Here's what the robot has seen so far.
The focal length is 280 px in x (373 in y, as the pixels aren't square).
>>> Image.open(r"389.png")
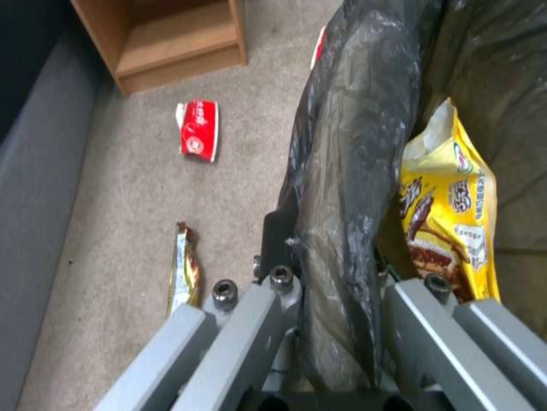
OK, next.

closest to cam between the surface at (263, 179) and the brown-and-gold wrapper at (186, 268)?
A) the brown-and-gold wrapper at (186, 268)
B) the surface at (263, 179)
A
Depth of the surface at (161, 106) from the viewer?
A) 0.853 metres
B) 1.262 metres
A
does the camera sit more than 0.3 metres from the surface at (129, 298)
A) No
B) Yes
B
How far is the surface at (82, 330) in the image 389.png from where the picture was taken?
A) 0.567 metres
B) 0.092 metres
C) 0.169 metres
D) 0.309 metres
A
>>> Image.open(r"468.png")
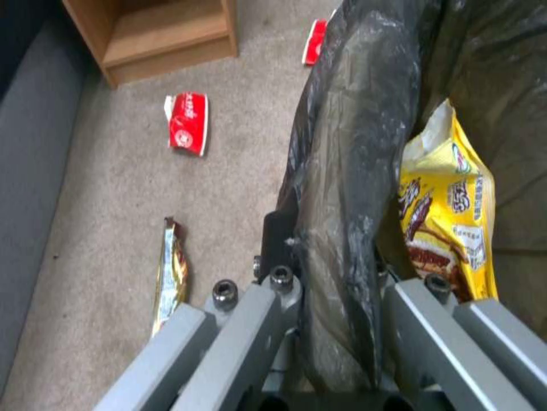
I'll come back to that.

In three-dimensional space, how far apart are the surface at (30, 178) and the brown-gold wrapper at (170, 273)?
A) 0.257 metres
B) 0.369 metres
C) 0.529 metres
B
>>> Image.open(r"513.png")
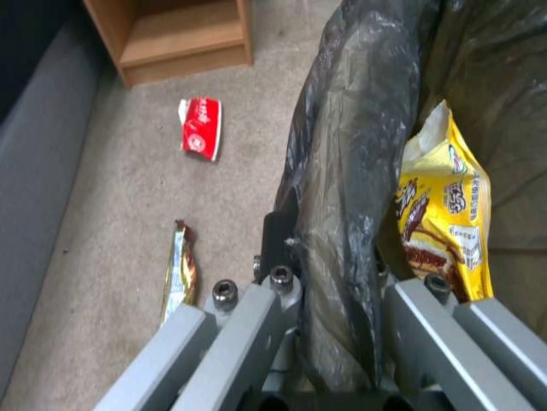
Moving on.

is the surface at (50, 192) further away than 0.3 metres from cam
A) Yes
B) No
A
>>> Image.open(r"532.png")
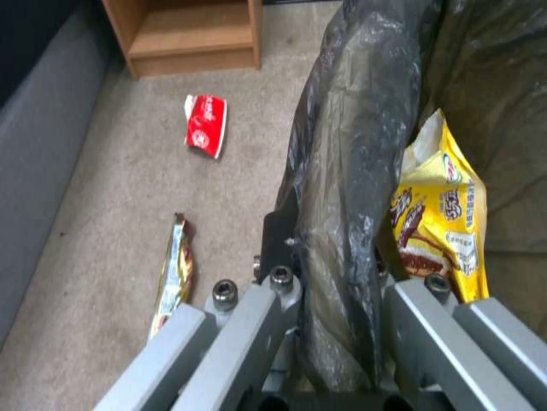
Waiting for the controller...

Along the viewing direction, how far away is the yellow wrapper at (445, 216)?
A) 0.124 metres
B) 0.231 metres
B
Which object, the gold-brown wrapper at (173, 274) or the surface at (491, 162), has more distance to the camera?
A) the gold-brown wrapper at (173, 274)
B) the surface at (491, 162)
A
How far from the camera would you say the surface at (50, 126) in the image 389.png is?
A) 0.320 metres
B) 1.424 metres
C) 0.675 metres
C
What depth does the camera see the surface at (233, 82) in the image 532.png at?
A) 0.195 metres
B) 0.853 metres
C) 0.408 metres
B
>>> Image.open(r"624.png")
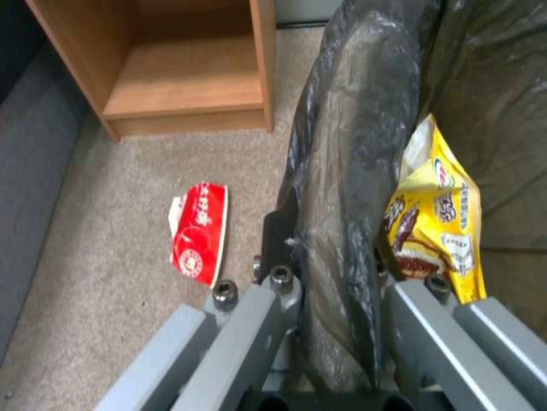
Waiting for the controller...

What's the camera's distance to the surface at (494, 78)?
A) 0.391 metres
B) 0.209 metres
B
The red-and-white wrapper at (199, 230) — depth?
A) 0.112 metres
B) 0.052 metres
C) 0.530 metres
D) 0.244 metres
C
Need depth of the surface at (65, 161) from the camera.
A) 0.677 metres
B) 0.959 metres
A
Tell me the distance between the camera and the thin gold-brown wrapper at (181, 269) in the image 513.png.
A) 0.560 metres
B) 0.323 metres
A
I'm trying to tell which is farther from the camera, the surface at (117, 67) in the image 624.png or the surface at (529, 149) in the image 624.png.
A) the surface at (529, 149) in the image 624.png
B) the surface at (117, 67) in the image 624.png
B
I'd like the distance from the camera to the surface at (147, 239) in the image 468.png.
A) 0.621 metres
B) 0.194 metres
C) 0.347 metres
A
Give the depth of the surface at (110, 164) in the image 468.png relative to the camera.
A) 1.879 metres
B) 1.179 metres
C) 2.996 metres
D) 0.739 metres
D
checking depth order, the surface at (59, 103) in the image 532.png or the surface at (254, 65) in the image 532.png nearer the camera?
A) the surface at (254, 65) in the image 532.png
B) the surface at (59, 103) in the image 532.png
B
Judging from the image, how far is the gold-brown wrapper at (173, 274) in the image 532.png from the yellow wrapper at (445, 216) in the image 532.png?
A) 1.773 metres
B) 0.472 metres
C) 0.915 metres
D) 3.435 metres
B
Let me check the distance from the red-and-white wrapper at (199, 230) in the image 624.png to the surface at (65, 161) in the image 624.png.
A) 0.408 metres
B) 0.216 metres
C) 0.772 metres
A
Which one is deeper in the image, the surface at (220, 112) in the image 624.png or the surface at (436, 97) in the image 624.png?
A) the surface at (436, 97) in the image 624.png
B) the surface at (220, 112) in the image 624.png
B
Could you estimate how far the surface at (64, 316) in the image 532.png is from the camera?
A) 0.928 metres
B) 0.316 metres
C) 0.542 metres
C
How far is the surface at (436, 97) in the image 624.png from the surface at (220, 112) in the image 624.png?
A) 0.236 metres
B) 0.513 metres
B
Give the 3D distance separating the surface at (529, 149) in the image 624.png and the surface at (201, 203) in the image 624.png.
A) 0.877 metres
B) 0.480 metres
B
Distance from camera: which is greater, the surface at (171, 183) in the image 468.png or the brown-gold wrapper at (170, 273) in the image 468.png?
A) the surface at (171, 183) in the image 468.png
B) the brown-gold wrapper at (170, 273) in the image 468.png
A
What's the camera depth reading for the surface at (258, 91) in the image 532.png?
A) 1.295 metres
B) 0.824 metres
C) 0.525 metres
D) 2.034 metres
B
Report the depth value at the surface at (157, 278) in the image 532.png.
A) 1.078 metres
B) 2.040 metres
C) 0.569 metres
C
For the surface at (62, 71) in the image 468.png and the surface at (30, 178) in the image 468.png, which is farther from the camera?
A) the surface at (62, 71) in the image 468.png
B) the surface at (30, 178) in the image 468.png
A
